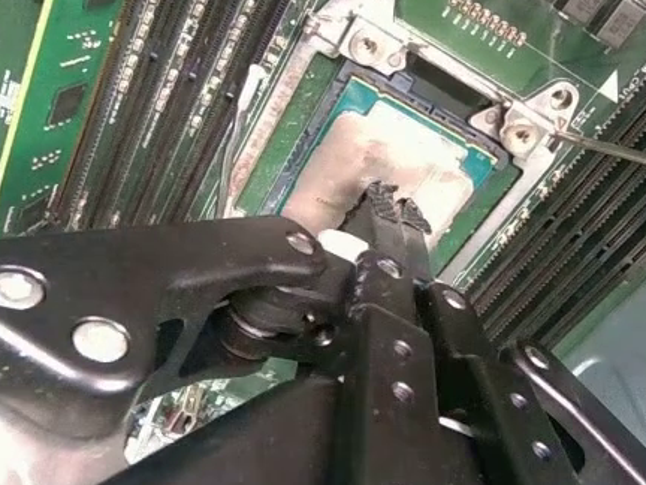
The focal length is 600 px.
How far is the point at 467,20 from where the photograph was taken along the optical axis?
0.144m

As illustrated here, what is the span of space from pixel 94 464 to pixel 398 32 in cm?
11.7

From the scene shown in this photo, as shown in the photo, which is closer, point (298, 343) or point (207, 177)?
point (298, 343)

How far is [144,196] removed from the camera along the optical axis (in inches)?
6.81

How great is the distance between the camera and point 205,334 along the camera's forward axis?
0.354 ft

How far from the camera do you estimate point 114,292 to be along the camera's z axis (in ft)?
0.252

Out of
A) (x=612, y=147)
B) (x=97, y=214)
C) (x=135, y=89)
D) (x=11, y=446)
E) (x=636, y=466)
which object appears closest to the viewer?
(x=11, y=446)

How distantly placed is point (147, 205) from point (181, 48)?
0.048 metres

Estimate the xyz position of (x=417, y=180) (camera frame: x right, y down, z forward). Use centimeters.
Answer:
(2.5, -1.6, 15.8)

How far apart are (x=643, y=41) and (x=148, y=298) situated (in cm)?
13.4

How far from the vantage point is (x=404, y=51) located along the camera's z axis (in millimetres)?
147

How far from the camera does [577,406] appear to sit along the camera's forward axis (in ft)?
0.349

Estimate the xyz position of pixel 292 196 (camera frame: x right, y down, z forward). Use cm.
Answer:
(-0.8, -1.3, 16.6)

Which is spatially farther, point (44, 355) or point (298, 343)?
point (298, 343)

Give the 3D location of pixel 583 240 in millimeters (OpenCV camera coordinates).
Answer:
(78, -1, 174)

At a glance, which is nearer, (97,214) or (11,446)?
(11,446)

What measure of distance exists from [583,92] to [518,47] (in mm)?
22

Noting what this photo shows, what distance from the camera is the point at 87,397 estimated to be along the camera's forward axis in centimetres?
6.3

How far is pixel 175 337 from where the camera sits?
93mm

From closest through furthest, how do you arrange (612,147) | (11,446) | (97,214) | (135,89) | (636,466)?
(11,446) < (636,466) < (612,147) < (135,89) < (97,214)

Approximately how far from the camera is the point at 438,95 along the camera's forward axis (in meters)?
0.154

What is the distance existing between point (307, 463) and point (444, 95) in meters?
0.111

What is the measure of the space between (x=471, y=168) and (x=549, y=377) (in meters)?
0.066
